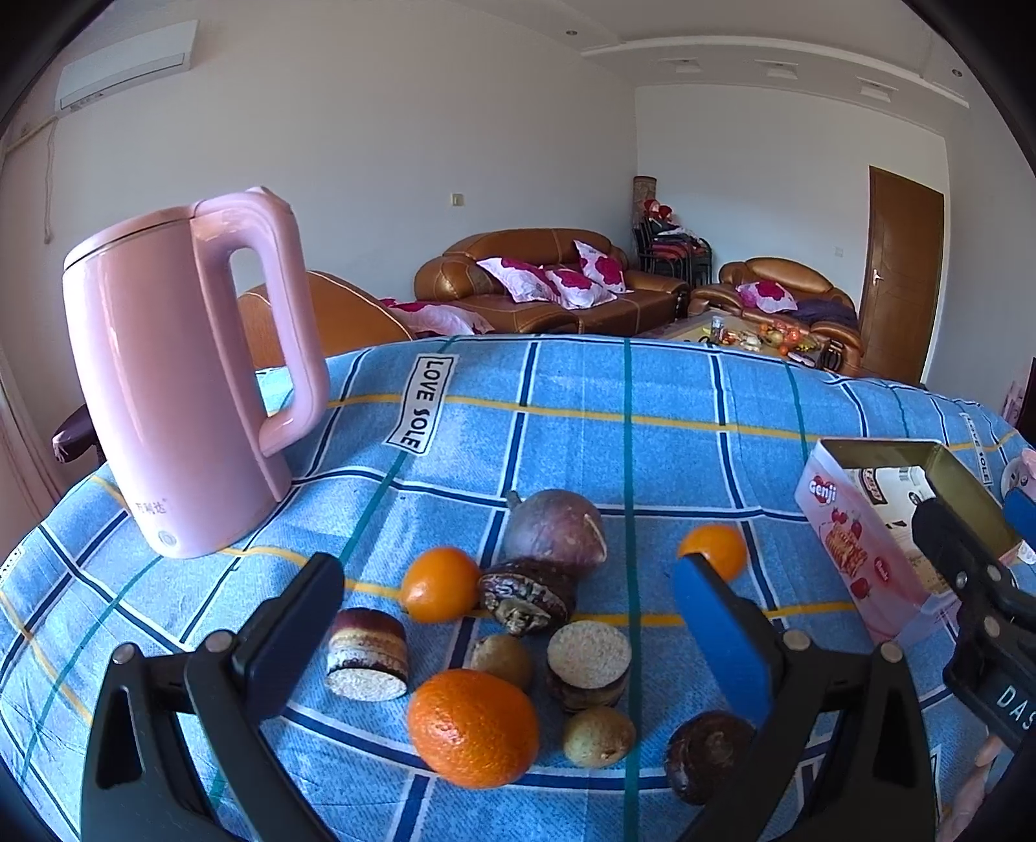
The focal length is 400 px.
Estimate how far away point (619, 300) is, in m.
2.464
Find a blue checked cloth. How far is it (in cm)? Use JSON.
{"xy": [674, 436], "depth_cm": 27.1}
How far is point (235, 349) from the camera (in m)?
0.197
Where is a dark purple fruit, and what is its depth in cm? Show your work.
Pixel: (555, 527)
Opposite edges: (507, 525), (603, 537)
Span in the image = √((603 − 507)² + (537 − 525)²) = 97 px
Actual span ≈ 4.4 cm
Distance = focal length × actual span ÷ span in the image = 400 × 4.4 ÷ 97 = 18.1 cm
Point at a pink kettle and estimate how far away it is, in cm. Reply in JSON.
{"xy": [192, 445], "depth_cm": 18.1}
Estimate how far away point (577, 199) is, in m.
3.020
